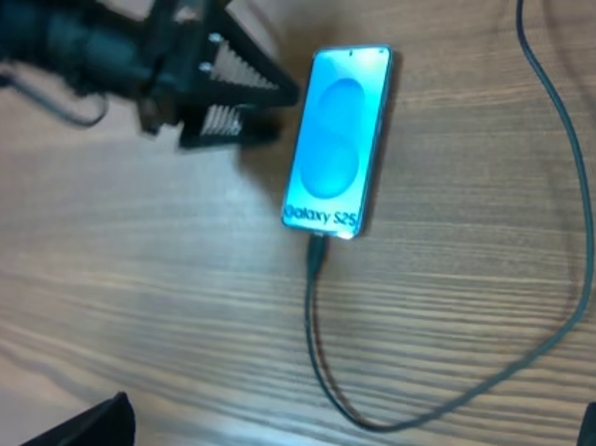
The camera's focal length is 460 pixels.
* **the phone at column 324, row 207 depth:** 35.3 centimetres
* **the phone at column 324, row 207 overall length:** 14.7 centimetres
